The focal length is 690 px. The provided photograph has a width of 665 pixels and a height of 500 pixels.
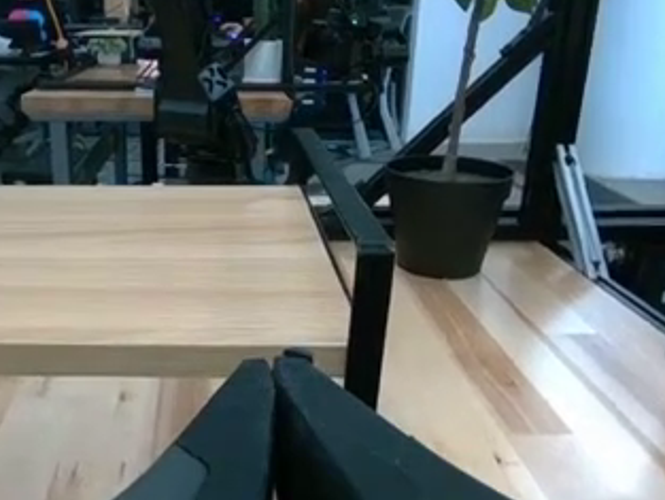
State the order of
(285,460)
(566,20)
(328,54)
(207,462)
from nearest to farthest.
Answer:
(207,462) < (285,460) < (566,20) < (328,54)

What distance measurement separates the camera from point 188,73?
622 millimetres

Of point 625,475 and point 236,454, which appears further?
point 625,475

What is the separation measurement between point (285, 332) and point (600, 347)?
41.2 centimetres

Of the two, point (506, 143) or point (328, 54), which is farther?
point (328, 54)

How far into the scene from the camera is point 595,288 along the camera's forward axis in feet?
2.23

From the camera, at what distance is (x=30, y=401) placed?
0.41 m

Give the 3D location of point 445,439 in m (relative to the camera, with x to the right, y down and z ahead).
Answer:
(0.064, 0.111, 0.417)

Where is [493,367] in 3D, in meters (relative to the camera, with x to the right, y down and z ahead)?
(0.112, 0.084, 0.514)

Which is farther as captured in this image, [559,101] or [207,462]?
[559,101]

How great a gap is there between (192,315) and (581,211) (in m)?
0.61

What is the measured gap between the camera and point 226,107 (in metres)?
0.67

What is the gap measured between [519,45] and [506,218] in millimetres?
190

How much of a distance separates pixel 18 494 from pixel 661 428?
1.247 feet

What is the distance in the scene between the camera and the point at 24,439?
1.226ft

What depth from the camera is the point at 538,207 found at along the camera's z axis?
0.79 metres

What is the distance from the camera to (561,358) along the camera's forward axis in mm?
536

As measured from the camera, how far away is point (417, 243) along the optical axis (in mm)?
670

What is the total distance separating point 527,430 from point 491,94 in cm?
38.9

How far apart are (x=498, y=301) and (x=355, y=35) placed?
271.4 cm

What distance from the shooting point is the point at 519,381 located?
493mm

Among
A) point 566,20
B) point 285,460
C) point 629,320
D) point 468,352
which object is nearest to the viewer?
point 285,460

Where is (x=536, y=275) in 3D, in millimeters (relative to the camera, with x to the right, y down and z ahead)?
(192, 25, 705)
